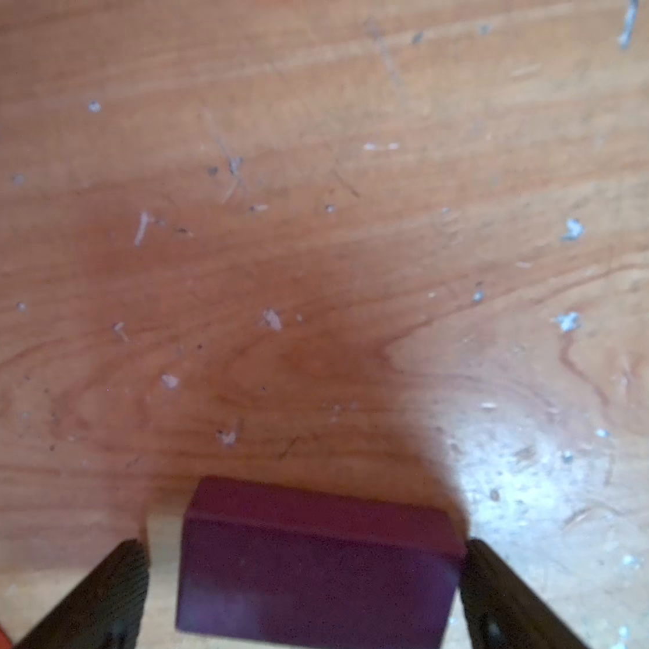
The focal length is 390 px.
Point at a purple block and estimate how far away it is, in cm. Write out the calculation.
Position in the image: (306, 568)
Opposite edges: (182, 551), (454, 590)
Span in pixels = √((454 - 182)² + (590 - 551)²) = 275 px
Real span ≈ 5.7 cm
Depth = focal length · real span / span in pixels = 390 · 5.7 / 275 = 8.1 cm
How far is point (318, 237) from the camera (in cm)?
8.2
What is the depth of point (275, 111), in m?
0.077
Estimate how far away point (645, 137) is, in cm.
7.8
